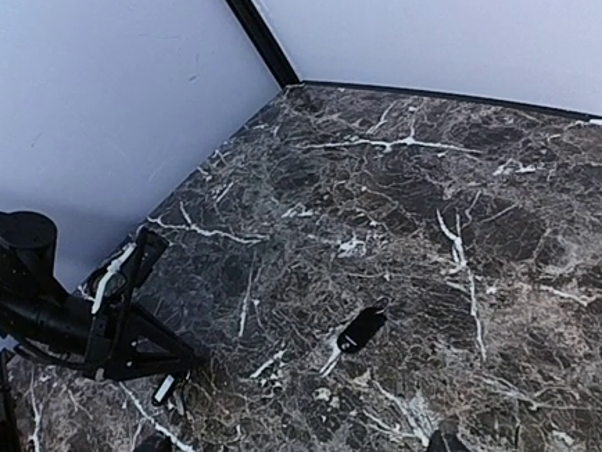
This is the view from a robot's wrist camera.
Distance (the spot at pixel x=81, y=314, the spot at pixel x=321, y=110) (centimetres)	46.3
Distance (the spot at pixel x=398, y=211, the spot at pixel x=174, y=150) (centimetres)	47.6
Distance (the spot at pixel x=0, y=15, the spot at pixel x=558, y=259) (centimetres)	78.1
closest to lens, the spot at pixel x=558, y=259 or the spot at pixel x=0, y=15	spot at pixel x=558, y=259
